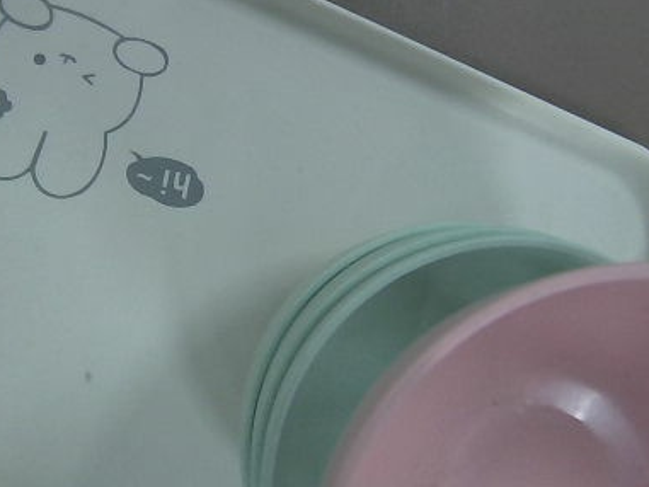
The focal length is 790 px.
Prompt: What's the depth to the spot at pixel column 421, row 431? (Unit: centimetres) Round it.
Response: As far as I can tell, the spot at pixel column 421, row 431 is 20 centimeters from the camera.

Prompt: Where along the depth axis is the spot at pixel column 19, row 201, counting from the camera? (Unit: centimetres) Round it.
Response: The spot at pixel column 19, row 201 has a depth from the camera of 26 centimeters.

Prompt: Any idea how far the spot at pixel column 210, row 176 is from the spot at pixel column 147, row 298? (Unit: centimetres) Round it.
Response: In the real scene, the spot at pixel column 210, row 176 and the spot at pixel column 147, row 298 are separated by 5 centimeters, point to point.

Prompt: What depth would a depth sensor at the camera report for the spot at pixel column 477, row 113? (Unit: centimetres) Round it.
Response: The spot at pixel column 477, row 113 is at a depth of 31 centimeters.

